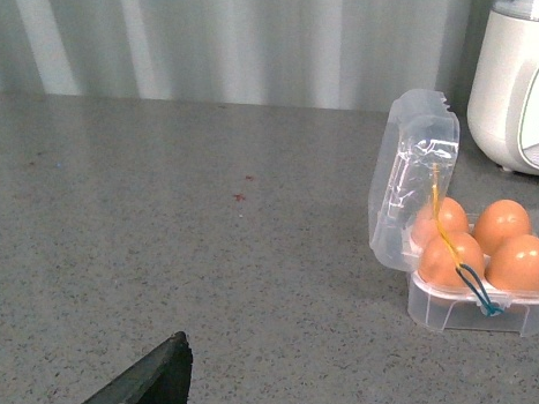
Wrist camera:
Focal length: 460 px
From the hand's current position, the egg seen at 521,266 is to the right.
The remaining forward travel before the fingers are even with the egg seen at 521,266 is 170 mm.
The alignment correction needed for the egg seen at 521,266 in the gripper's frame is 108 mm right and 83 mm down.
